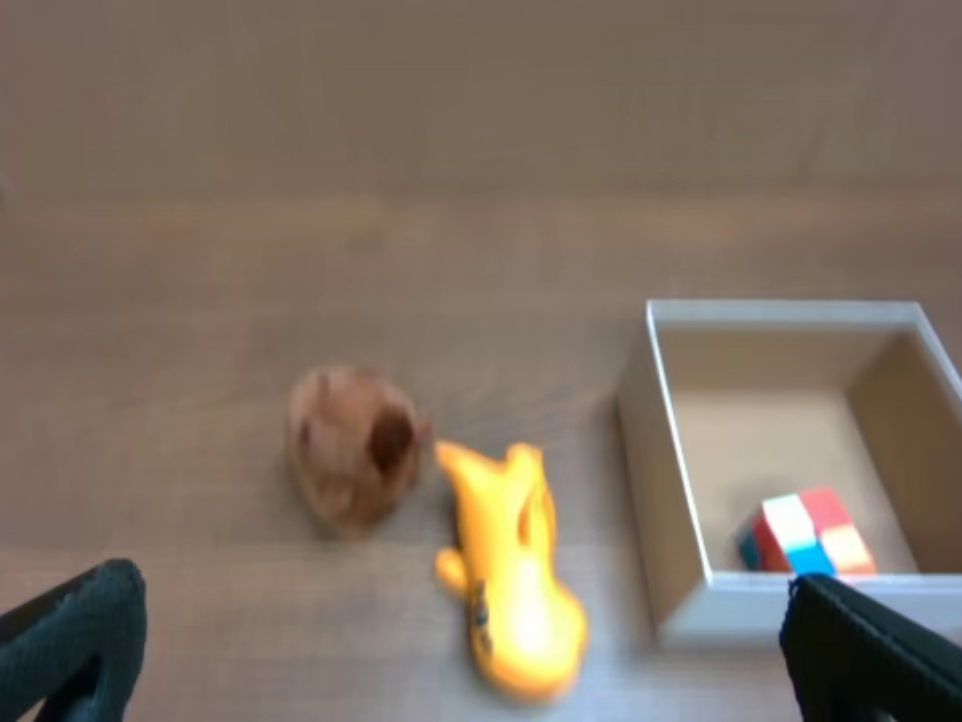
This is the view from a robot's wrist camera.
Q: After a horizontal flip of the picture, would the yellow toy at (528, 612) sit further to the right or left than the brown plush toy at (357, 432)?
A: left
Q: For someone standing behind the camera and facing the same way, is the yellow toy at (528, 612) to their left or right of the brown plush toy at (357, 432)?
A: right
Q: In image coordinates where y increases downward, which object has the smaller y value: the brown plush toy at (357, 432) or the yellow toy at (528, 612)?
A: the brown plush toy
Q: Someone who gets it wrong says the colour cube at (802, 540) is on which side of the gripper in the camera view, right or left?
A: left
